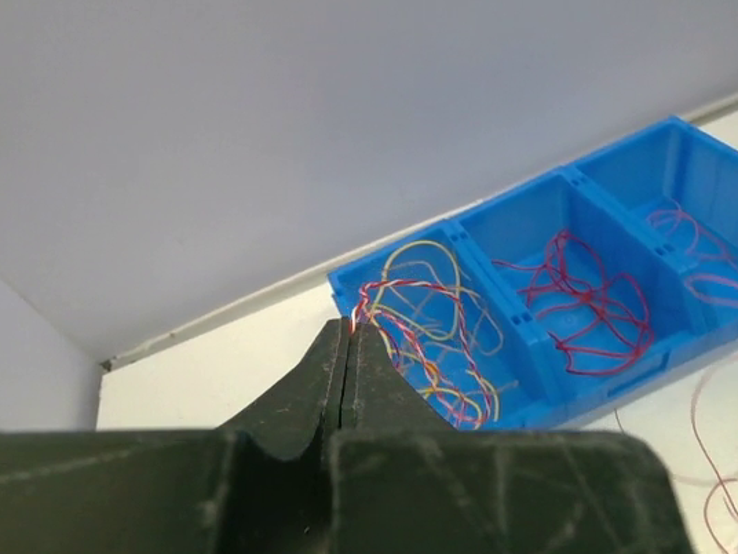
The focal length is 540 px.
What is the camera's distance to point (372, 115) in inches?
26.44

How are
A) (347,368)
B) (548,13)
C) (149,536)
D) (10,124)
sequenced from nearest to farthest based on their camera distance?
(149,536) < (347,368) < (10,124) < (548,13)

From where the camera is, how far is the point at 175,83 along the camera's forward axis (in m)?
0.584

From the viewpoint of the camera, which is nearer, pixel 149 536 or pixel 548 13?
pixel 149 536

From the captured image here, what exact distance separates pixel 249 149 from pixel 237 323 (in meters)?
0.249

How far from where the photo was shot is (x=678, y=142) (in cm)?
62.9

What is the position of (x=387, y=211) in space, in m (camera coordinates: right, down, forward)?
(0.027, -0.094, 0.778)

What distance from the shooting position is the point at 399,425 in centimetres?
7.8

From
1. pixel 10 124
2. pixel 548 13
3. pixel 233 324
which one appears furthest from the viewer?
pixel 233 324

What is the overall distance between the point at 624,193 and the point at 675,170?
2.55 inches

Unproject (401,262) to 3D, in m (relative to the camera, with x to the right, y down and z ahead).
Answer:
(0.037, -0.017, 0.615)

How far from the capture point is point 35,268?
682 millimetres

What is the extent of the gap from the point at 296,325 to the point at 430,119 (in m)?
0.325

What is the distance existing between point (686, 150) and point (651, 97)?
0.623 ft

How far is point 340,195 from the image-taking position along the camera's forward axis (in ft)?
2.418

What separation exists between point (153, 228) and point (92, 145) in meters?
0.128

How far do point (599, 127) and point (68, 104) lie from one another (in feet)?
2.274

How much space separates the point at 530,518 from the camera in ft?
0.101

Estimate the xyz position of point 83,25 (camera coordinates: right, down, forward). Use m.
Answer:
(-0.281, -0.247, 0.525)

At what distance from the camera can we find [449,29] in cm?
62.8

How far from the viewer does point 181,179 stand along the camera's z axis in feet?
2.166

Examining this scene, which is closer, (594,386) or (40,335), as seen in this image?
(594,386)

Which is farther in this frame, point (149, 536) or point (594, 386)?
point (594, 386)
